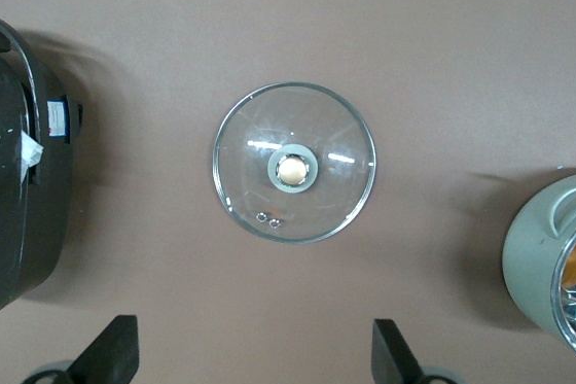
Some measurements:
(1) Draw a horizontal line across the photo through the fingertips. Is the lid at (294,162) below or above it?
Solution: above
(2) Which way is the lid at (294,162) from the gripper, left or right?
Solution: right
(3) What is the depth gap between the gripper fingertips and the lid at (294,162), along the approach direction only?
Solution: 15 in
